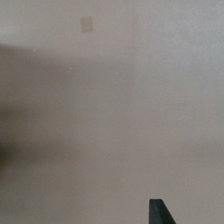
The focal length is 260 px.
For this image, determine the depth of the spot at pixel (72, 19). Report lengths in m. Approximately 0.513 m.
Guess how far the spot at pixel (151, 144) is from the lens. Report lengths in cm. Approximately 57.8 cm.
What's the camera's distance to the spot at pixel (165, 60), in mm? Approximately 543 mm.
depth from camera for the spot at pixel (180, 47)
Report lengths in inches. Approximately 21.3 in.
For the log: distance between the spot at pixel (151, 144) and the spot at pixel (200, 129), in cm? Approximately 10.9 cm.
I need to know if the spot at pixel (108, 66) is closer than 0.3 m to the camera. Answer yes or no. No.
